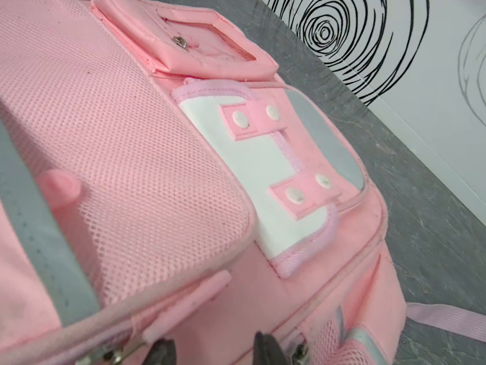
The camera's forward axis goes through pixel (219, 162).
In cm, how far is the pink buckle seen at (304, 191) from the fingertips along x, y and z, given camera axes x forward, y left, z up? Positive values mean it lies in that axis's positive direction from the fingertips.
[10.5, -5.8, 3.6]

